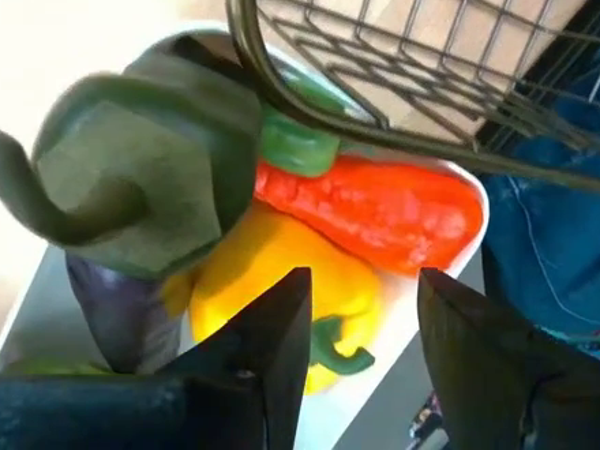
wrist-cam end effector alignment to the purple eggplant seen at (135,321) (centimetres; positive means right and up) = -7.0, -3.2
the yellow bell pepper seen at (272,244) depth estimate (centimetres) = 16.2
TCP advance needed to reach the purple eggplant seen at (135,321) (centimetres) = 3.2
lateral correction for the yellow bell pepper seen at (272,244) = left
